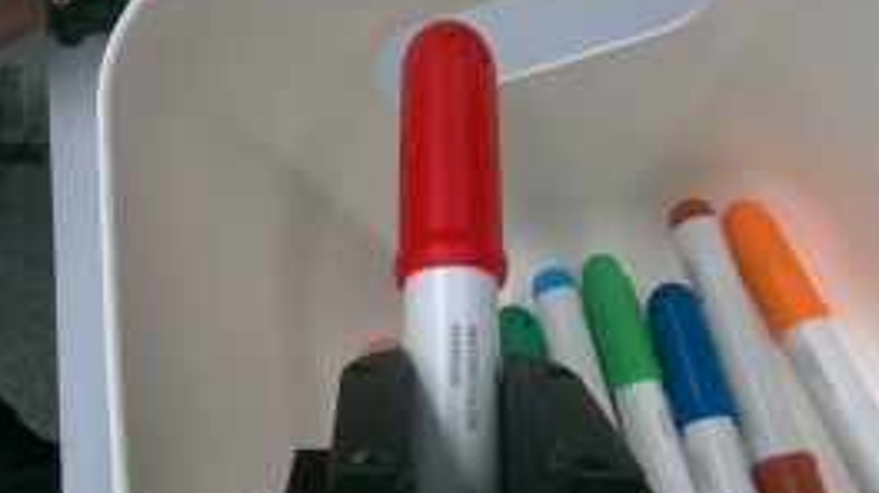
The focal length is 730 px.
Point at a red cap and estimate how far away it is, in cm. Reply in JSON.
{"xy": [447, 234], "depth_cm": 10.1}
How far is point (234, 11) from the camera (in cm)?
14.4
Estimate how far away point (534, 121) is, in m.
0.199
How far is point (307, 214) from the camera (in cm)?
19.8
